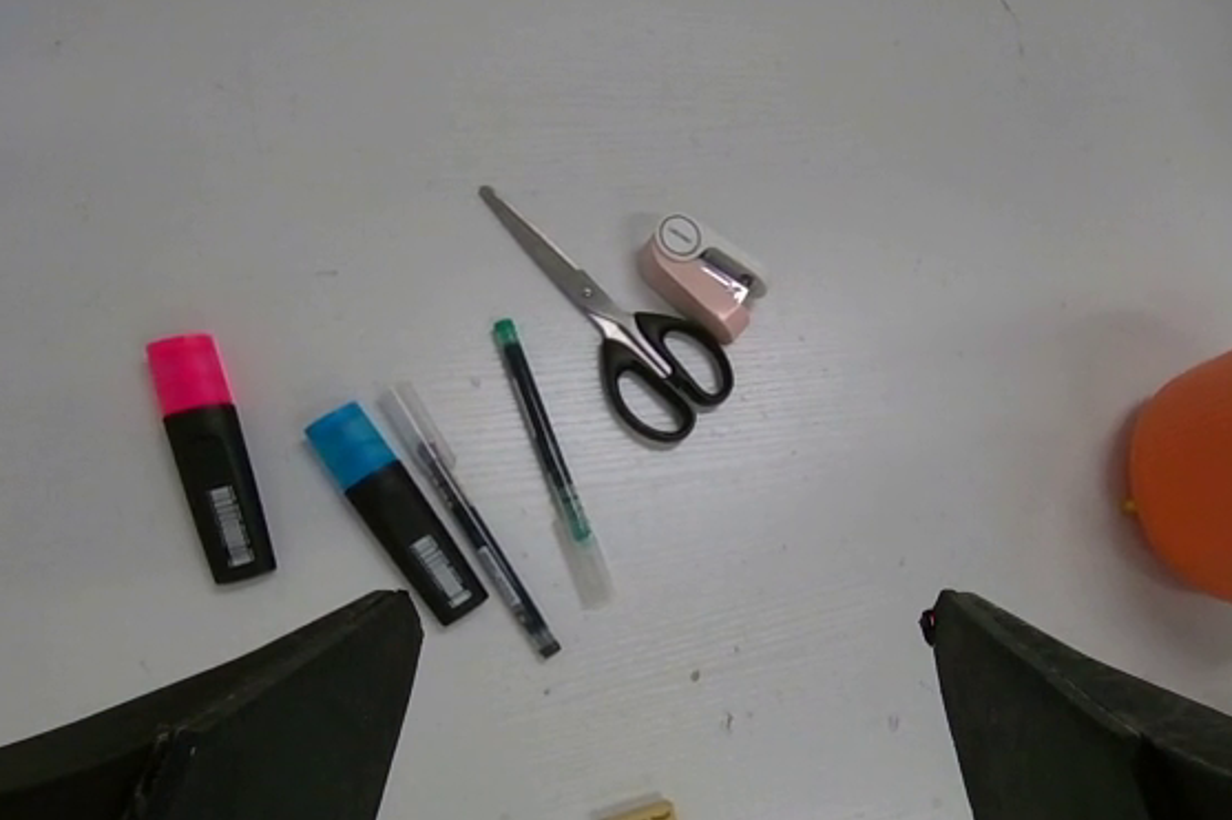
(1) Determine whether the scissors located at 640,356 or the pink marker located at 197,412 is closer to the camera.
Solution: The pink marker is nearer the lens.
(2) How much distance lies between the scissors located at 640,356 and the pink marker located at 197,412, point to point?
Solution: I get 19.4 cm.
